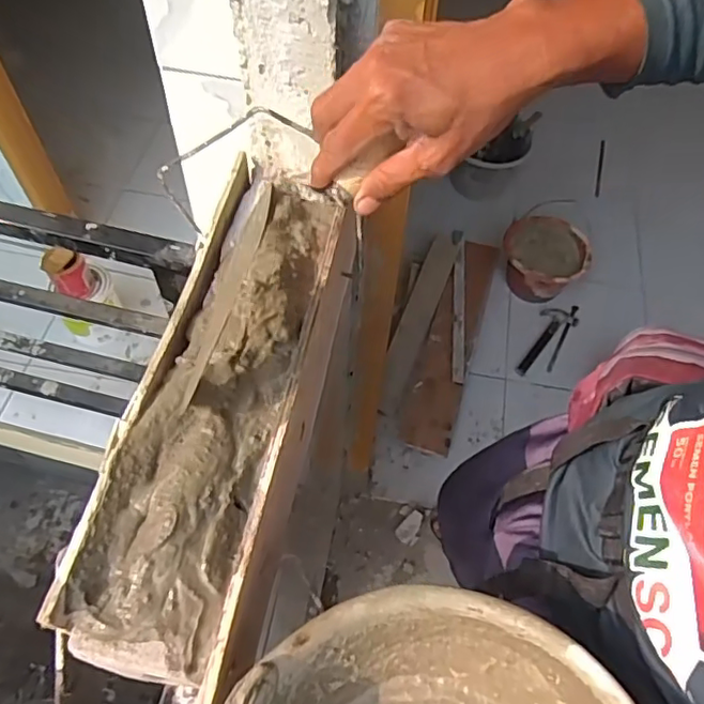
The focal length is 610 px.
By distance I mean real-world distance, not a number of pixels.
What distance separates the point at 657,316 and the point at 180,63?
5.759 feet

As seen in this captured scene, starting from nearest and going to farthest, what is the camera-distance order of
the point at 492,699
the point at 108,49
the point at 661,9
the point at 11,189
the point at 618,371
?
the point at 661,9 < the point at 492,699 < the point at 618,371 < the point at 11,189 < the point at 108,49

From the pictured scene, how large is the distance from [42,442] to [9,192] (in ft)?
2.40

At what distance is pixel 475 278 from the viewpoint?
186.9 cm

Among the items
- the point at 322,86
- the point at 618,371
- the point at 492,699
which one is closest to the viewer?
the point at 492,699

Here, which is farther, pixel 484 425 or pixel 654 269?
pixel 654 269

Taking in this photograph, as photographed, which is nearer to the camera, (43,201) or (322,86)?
(322,86)

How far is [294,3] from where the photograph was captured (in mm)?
471

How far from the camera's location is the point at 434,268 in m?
1.82

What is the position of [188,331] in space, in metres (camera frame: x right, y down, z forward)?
(-0.133, -0.017, 0.498)

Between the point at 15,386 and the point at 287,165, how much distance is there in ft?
4.06

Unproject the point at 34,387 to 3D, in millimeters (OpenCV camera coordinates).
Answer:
(-794, 90, 1525)

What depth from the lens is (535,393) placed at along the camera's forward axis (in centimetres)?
167.0

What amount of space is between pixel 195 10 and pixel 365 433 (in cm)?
114.6

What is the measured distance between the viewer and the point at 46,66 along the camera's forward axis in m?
2.03

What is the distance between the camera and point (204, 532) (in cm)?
40.5

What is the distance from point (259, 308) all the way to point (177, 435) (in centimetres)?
12.3

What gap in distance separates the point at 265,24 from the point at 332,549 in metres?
1.18

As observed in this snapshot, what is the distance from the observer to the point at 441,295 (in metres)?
1.81

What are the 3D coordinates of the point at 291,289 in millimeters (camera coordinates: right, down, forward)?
(-52, -53, 520)

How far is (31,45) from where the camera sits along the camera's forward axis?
196.5 cm

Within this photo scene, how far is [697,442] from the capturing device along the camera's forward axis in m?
0.34

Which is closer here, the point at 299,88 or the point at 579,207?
the point at 299,88
